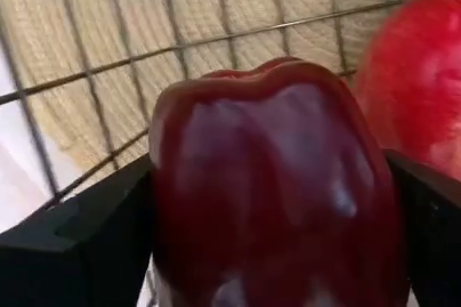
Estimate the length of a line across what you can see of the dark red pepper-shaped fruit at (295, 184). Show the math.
Real size: about 5.2 cm
Opposite edges: (154, 192), (391, 179)
Size in the image = sqrt((391 - 154)^2 + (192 - 179)^2) = 237 px
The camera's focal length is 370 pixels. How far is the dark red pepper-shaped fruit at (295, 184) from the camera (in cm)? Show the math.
Depth = focal length * real size / size in the image = 370 * 5.2 / 237 = 8.1 cm
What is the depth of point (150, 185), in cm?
9.1
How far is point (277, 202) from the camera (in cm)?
7.5
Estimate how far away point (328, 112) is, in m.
0.08
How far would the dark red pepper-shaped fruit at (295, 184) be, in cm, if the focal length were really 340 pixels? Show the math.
Depth = focal length * real size / size in the image = 340 * 5.2 / 237 = 7.5 cm
